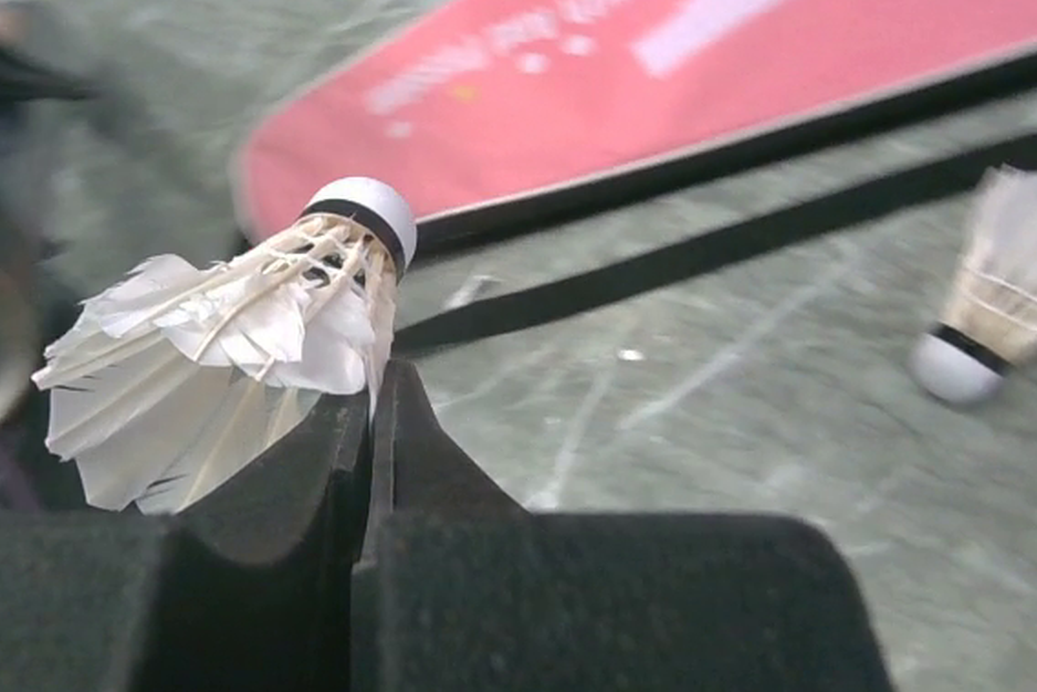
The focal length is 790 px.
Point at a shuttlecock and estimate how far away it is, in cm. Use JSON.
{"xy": [192, 358], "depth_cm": 12.5}
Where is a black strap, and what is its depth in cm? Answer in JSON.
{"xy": [939, 179], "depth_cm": 32.4}
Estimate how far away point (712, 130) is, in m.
0.353
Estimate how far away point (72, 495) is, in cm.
45.8
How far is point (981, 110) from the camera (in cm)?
32.5
